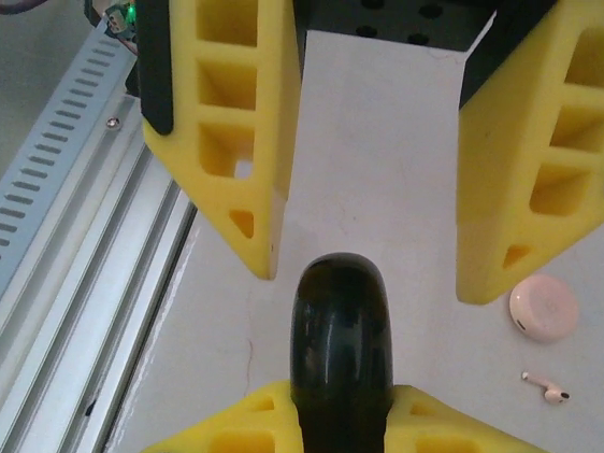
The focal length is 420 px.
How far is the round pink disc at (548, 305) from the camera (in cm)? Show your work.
True span ≈ 5.0 cm
Edge pixels: (514, 323), (573, 293)
Apparent span = √((573 − 514)² + (323 − 293)²) = 66 px
Distance = focal length × true span ÷ apparent span = 420 × 5.0 ÷ 66 = 31.8 cm
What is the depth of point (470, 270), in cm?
10.0
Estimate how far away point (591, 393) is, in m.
0.303
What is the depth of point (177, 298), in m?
0.283
